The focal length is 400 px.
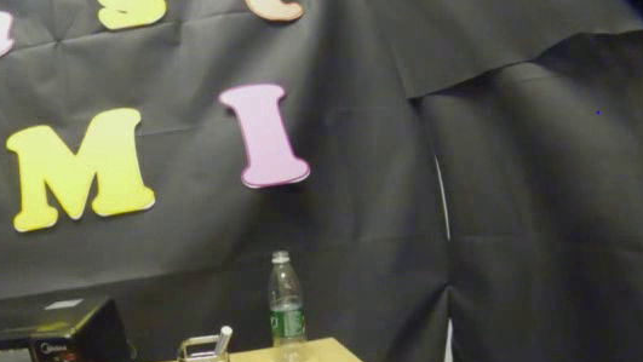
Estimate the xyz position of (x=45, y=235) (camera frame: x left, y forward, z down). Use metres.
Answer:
(0.649, 0.748, 0.119)

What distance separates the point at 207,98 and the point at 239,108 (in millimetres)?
89

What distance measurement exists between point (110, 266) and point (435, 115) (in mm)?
940

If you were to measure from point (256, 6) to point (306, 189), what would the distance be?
66.8cm

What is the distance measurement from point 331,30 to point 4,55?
3.108 feet

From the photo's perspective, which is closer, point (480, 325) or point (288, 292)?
point (288, 292)

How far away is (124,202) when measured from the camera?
83.5 cm

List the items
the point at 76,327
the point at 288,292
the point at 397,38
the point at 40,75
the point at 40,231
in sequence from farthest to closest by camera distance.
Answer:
1. the point at 397,38
2. the point at 40,75
3. the point at 40,231
4. the point at 288,292
5. the point at 76,327

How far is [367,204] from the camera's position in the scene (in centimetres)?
97.3

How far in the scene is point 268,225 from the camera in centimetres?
90.0

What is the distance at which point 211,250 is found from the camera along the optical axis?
33.45 inches

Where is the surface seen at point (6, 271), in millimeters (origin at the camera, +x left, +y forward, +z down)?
(743, 681, 211)

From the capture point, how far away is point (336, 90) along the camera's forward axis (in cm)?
103.9

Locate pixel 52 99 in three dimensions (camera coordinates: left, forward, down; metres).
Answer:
(0.666, 0.848, -0.299)

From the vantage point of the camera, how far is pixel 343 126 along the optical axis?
1015mm

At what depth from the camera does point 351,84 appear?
41.47 inches

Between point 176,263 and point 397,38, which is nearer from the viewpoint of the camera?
point 176,263

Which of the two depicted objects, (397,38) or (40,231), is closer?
(40,231)

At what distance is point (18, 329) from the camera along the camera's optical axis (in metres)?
0.307

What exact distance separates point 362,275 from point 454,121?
509 mm

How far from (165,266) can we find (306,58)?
73.3cm

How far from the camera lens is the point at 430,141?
104.6 cm

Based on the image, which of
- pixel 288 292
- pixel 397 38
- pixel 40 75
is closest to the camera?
pixel 288 292
